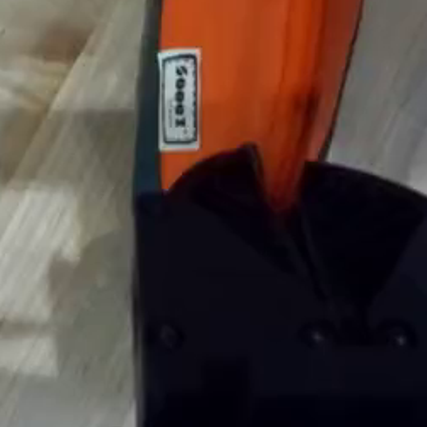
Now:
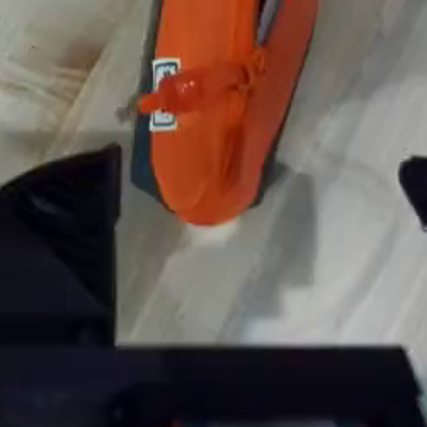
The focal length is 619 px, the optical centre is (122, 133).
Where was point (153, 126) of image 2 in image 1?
[165, 144]
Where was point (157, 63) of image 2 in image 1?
[165, 56]
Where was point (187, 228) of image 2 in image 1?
hidden
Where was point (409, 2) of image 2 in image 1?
out of view
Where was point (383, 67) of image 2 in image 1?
out of view
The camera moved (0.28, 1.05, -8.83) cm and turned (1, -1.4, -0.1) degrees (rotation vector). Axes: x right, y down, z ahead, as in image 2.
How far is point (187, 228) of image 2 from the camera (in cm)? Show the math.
Match in image 1: hidden, so can't triangulate
Estimated depth ≈ 36.0 cm
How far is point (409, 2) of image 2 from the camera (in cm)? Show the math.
Match in image 1: out of view, so can't triangulate
Estimated depth ≈ 38.7 cm
